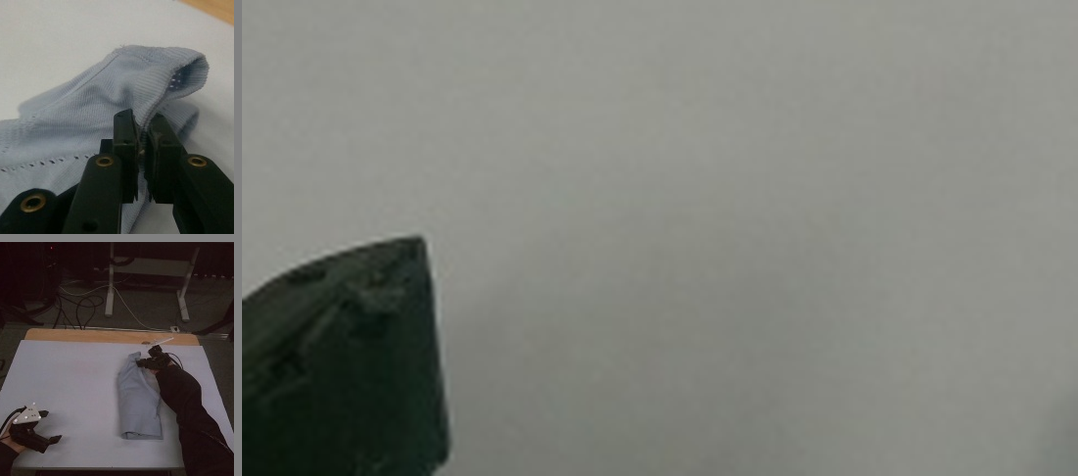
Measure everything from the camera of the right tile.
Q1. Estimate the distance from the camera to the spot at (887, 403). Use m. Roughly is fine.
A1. Looks like 0.14 m.

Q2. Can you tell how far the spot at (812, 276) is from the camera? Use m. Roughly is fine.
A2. 0.15 m from the camera.

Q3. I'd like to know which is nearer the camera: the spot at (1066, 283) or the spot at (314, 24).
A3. The spot at (1066, 283), I think.

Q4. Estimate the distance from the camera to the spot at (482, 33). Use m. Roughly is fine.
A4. 0.18 m or so.

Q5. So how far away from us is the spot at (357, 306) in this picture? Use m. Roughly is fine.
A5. Maybe 0.08 m.

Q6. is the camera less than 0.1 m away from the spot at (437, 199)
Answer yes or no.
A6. no

